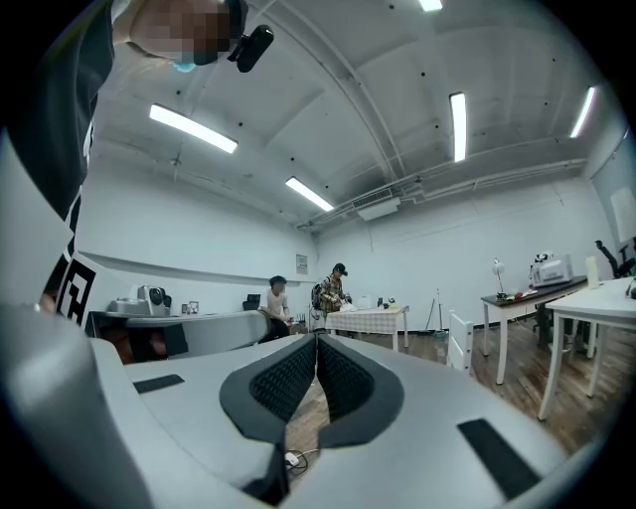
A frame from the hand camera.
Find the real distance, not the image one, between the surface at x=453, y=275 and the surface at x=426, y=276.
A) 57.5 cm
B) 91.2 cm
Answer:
A)
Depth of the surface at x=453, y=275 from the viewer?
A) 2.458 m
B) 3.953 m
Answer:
A)
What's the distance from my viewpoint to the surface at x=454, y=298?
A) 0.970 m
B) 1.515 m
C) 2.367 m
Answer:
C)
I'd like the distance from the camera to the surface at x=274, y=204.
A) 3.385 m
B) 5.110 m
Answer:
A)
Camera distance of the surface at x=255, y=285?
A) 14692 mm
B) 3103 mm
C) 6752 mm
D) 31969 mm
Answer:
B)
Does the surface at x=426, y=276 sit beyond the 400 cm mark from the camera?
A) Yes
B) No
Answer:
B)
